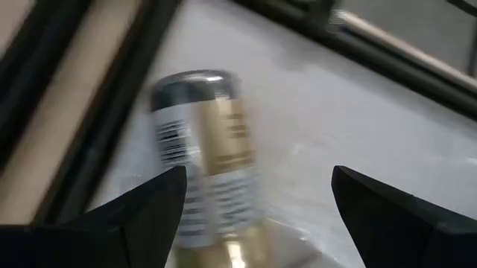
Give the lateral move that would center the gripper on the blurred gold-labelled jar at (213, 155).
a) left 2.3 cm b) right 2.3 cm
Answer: a
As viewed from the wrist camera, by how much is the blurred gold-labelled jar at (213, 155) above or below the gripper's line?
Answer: Up 0.5 cm.
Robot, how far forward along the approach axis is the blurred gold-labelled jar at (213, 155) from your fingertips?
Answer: 1.4 cm.
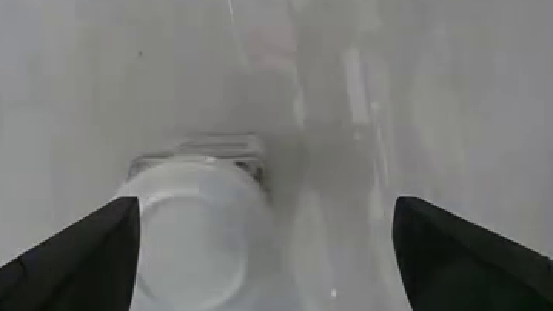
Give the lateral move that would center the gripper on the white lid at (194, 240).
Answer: Left 1.9 cm.
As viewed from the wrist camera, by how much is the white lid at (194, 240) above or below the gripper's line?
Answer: Down 1.6 cm.
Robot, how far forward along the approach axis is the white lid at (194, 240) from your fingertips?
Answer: 1.8 cm.
